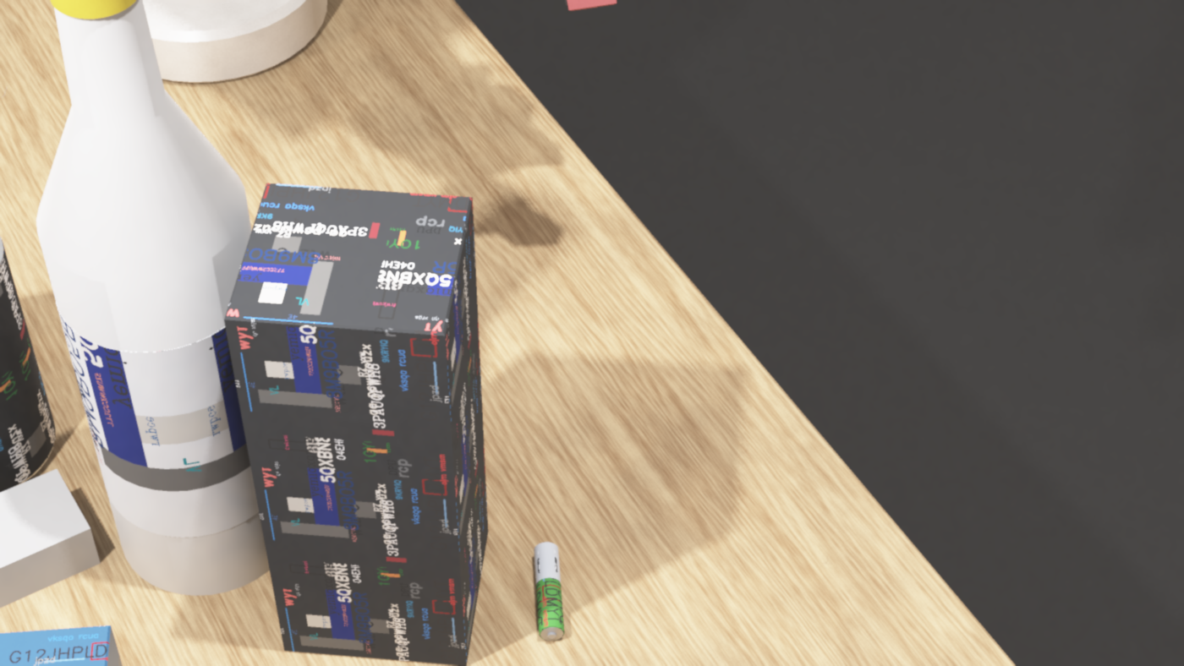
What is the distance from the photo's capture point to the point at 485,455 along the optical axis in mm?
883

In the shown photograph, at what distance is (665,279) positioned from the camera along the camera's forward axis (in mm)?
961

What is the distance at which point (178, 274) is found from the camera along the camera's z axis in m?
0.696

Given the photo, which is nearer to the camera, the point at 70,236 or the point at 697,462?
the point at 70,236

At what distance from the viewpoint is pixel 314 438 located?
0.707m

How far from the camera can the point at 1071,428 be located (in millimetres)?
1909

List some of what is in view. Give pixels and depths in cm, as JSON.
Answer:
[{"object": "battery", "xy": [549, 592], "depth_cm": 81.8}]

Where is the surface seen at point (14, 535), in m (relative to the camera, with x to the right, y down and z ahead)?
(-0.241, 0.084, 0.818)

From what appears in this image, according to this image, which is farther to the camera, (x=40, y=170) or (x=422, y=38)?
(x=422, y=38)

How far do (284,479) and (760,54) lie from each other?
1657 mm

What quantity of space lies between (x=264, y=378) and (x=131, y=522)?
152 mm

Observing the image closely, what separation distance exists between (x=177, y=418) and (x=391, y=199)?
0.124m

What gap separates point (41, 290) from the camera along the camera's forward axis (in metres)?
0.952

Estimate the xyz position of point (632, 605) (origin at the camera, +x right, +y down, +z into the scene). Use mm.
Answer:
(17, 115, 826)

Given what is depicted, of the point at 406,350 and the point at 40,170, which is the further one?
the point at 40,170

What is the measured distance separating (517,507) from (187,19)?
0.354m

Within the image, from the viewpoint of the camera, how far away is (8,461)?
0.849 metres

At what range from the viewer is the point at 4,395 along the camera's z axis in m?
0.826
